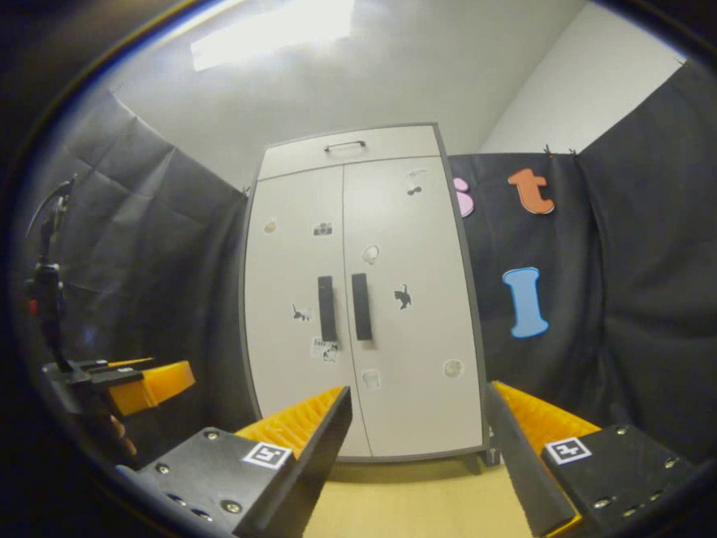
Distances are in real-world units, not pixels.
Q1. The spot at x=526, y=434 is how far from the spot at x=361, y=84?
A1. 99.8in

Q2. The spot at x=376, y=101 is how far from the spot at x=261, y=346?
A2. 96.2in

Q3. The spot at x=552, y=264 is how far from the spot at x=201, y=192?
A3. 69.3in

